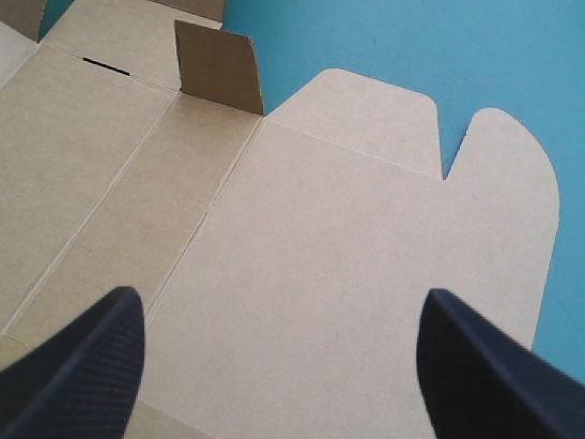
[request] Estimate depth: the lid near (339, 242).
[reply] 0.46 meters
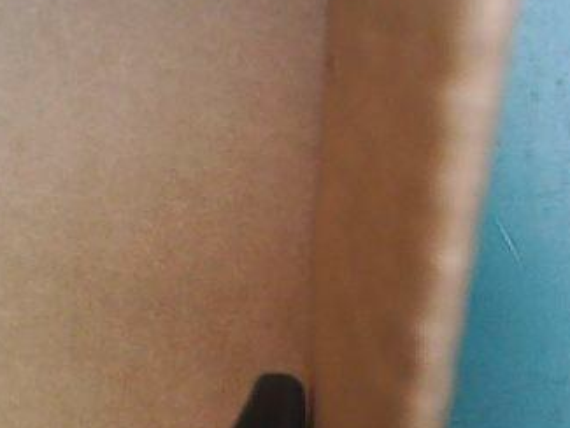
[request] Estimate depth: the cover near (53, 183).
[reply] 0.15 meters
